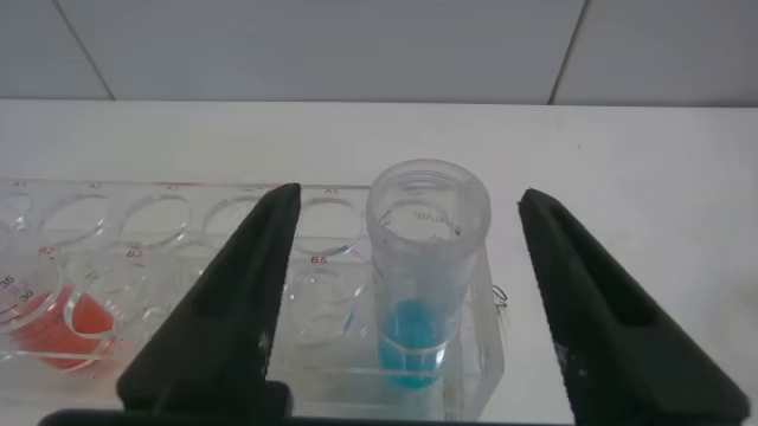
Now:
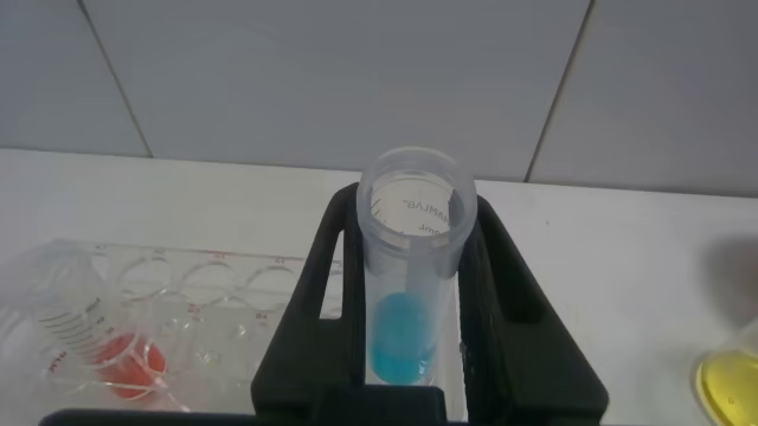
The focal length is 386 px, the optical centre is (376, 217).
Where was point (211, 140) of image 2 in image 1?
[177, 73]
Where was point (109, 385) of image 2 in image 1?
[34, 354]
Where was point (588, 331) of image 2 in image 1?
[638, 267]
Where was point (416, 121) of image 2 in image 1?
[417, 31]
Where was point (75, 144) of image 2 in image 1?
[20, 88]
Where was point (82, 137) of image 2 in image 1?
[26, 79]
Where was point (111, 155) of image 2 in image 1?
[66, 100]
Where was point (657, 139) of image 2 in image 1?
[715, 35]
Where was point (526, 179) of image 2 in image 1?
[550, 101]
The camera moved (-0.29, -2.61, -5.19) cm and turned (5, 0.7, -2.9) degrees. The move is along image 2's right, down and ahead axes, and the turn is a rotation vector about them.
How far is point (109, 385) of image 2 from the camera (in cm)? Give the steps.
Match in image 1: (34, 354)
Lens distortion: small
With the camera's turn undone = (34, 354) rotated by (-5, -0.7, 2.9) degrees = (6, 376)
Disparity in x = 6 - 109 = -103 px
Pixels from centre = 6 - 376 = -370 px
Depth = (focal length * move right - pixels from centre * move ahead) / disparity = (386 * (-0.29) - (-370) * (-5.19)) / (-103) = (-111.94 - 1920.3) / (-103) = -2032.24 / (-103) = 19.7 cm
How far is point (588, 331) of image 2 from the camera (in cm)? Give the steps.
Match in image 1: (638, 267)
Lens distortion: small
With the camera's turn undone = (638, 267) rotated by (-5, -0.7, 2.9) degrees = (632, 314)
Disparity in x = 632 - 588 = 44 px
Pixels from centre = 632 - 376 = 256 px
Depth = (focal length * move right - pixels from centre * move ahead) / disparity = (386 * (-0.29) - 256 * (-5.19)) / 44 = (-111.94 - (-1328.64)) / 44 = 1216.7 / 44 = 27.7 cm
